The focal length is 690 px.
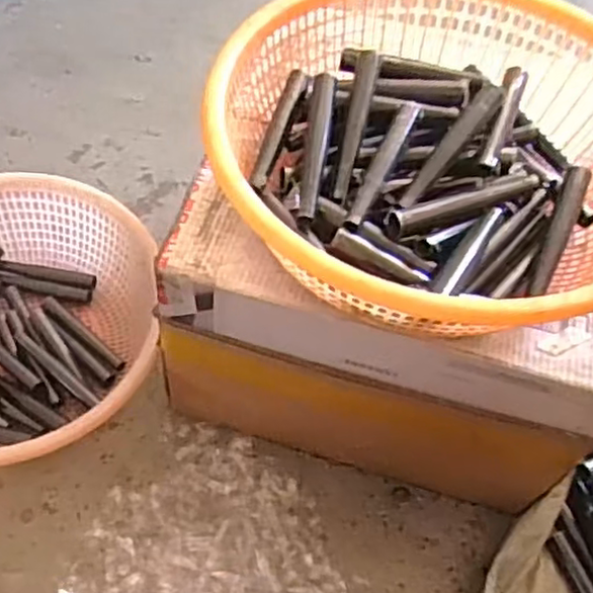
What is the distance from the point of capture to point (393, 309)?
55.1cm

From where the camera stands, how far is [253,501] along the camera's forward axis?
77.3 cm

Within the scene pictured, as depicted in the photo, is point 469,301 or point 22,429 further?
point 22,429

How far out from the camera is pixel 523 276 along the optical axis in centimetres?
63.5

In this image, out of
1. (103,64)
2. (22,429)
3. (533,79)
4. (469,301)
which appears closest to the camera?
(469,301)

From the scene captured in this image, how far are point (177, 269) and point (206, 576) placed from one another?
32.2 cm

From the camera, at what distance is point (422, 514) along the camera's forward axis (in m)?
0.82

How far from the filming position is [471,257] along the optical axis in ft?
1.92

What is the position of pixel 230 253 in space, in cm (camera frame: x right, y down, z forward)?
(-6.4, -4.0, 65.9)

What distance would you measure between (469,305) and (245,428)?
1.311 ft

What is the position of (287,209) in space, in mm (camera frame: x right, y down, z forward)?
(-9, -76, 630)

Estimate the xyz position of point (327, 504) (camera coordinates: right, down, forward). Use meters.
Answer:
(0.038, 0.254, 0.824)

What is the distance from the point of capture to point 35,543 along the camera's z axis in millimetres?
763

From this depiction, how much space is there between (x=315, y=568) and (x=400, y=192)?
1.381ft

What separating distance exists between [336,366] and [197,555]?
25.2 centimetres

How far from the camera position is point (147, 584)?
2.259ft

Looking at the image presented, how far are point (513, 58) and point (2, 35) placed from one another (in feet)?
3.04

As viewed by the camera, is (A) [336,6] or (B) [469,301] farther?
(A) [336,6]

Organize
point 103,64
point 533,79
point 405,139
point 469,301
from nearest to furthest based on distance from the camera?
point 469,301, point 405,139, point 533,79, point 103,64

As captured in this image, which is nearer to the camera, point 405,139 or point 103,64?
point 405,139

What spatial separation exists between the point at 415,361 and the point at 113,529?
0.40 m

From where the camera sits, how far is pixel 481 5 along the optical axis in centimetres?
73.1

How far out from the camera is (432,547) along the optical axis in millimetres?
807
